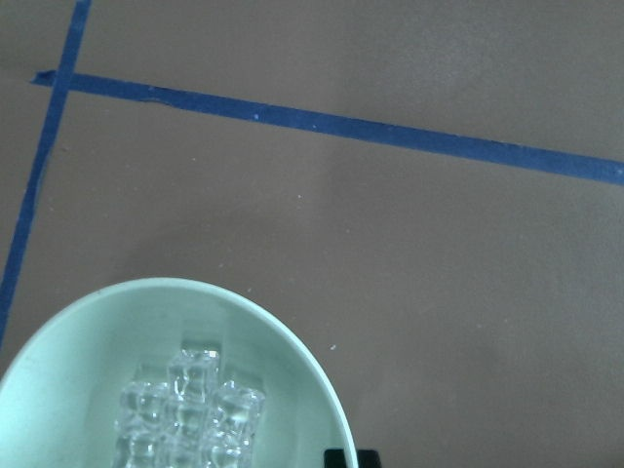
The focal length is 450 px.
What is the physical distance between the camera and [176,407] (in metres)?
0.190

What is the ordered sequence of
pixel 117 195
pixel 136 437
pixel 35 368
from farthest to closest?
pixel 117 195
pixel 136 437
pixel 35 368

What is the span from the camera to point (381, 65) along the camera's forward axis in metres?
0.220

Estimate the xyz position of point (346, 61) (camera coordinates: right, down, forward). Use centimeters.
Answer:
(1.7, -8.5, 22.3)

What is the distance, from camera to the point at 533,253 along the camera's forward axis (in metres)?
0.203

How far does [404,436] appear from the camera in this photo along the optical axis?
0.672ft

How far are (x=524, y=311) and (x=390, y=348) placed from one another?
0.062 m

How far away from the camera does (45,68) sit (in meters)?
0.250

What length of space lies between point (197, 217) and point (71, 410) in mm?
100

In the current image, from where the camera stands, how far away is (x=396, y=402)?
0.207 metres

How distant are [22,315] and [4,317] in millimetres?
11

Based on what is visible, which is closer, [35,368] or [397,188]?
[35,368]

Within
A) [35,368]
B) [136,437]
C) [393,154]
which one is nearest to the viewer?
[35,368]

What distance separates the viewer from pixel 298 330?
0.216m

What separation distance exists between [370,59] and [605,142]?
11.4cm

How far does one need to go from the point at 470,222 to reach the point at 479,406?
82mm

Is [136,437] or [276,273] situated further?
[276,273]

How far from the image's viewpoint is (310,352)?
214 millimetres

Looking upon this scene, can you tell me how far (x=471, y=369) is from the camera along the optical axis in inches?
7.99

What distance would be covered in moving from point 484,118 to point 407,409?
13.9cm

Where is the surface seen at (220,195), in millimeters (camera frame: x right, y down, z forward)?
(-47, -19, 228)

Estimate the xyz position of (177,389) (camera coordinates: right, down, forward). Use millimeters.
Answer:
(-57, 66, 190)
